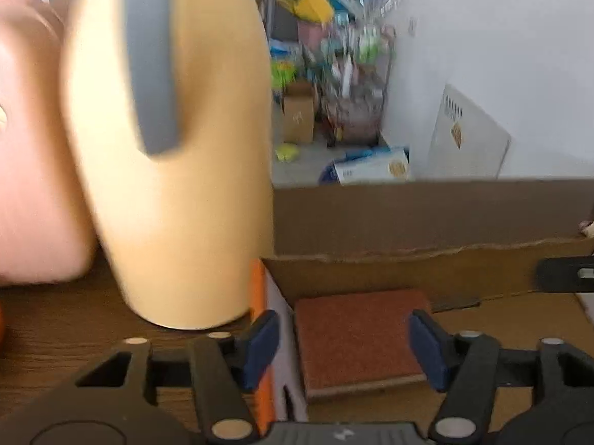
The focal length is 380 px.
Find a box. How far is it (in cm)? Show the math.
Location: (298, 98)
Opposite edges: (283, 112), (314, 112)
Size in the image = 314 - 283 = 31 px
Actual size ≈ 16.1 cm
Depth = focal length · actual size / size in the image = 380 · 16.1 / 31 = 197.4 cm
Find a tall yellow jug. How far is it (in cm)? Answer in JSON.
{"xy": [168, 75], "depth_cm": 13.2}
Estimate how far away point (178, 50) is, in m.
0.152
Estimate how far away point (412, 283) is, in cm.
30.0
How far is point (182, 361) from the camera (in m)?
0.088
